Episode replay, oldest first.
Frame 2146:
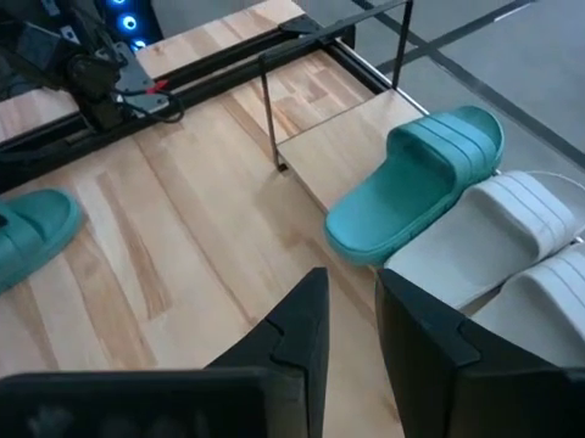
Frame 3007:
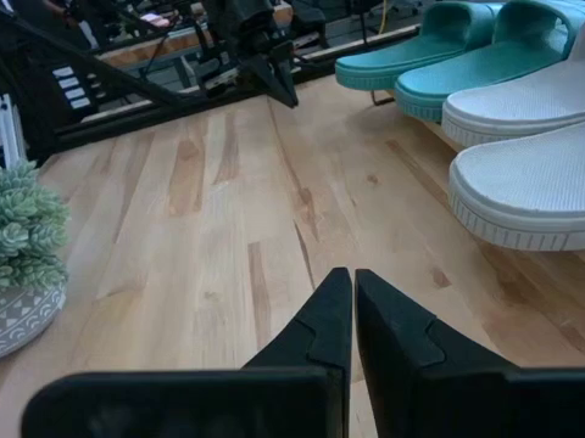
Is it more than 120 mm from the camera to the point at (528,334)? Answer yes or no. yes
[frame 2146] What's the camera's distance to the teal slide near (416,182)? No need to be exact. I'd say 441 mm.
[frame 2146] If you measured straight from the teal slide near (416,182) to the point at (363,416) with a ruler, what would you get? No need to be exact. My estimate is 252 mm.
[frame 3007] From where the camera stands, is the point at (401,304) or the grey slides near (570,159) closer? The point at (401,304), it seems.
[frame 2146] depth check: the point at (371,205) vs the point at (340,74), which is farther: I'd go with the point at (340,74).
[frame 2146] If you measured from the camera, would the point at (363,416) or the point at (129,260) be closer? That's the point at (363,416).
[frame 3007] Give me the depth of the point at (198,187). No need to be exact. Estimated at 458 mm.
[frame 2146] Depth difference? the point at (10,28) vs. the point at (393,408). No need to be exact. 60 mm behind.
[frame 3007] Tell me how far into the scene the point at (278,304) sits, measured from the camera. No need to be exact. 279 mm or so.
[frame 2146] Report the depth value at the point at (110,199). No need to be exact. The point at (110,199) sits about 552 mm away.
